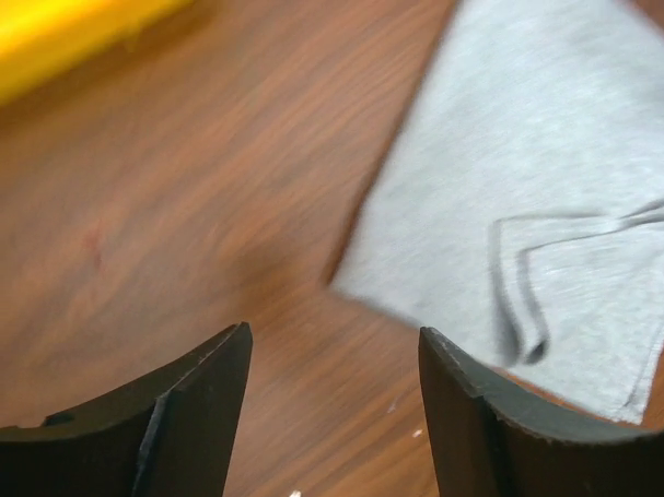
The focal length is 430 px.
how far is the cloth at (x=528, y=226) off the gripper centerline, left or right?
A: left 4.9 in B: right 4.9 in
B
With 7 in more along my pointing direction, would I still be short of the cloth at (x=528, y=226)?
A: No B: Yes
A
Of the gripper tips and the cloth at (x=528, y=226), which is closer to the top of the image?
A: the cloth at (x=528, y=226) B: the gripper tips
A
